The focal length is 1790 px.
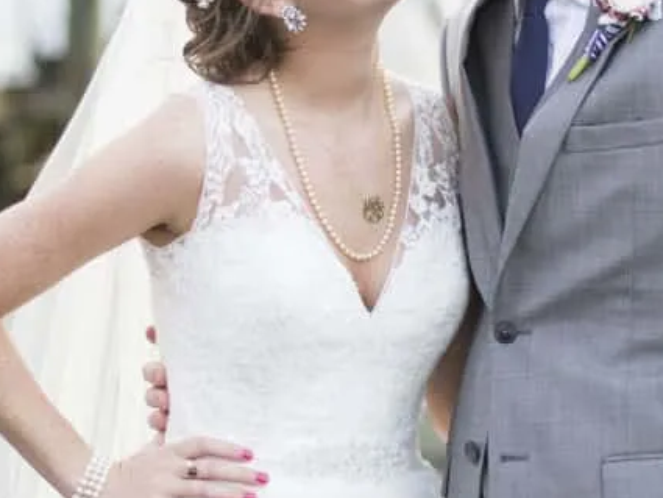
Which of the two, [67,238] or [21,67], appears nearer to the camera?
[67,238]

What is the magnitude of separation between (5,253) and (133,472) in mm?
376

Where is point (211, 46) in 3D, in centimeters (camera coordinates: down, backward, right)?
(-32, -283, -19)

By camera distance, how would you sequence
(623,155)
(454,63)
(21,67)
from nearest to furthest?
(623,155) → (454,63) → (21,67)

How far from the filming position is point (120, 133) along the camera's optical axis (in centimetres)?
299

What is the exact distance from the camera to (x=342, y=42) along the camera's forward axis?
110 inches

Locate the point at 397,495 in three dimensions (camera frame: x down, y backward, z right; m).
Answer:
(0.37, -2.72, 0.10)

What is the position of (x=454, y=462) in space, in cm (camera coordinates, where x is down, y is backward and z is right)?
(31, -262, 18)

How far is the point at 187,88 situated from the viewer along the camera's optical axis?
2.84 meters

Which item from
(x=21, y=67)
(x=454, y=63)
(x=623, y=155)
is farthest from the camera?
(x=21, y=67)

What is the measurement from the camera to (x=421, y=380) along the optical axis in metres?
2.79

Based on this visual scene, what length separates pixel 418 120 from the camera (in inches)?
113

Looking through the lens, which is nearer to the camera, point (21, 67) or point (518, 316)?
point (518, 316)

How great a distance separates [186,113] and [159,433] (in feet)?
1.75

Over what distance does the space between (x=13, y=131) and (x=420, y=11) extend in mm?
12610

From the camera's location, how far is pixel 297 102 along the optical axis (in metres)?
2.80

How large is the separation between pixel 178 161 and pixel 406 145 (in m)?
0.40

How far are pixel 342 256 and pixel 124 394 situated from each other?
0.69 m

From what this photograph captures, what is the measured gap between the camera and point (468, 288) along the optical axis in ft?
9.04

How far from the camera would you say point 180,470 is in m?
2.66

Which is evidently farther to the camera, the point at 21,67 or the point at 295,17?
the point at 21,67

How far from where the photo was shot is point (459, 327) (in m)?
2.81

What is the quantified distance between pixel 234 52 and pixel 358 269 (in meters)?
0.40
